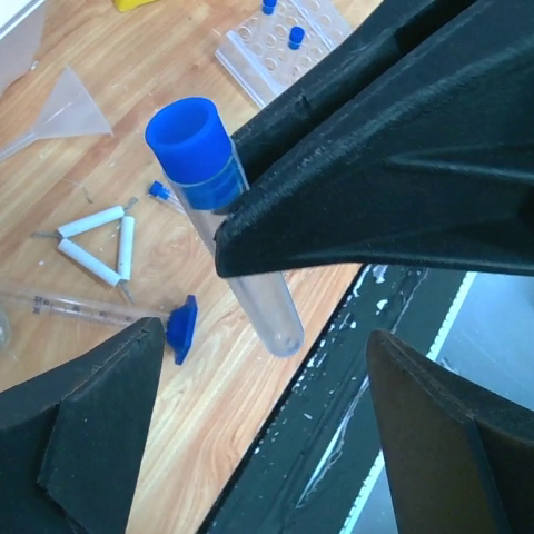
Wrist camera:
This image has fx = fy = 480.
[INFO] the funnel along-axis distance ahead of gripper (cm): 26.5
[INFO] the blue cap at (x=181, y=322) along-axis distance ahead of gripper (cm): 13.1
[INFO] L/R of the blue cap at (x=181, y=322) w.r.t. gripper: left
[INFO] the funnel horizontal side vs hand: left
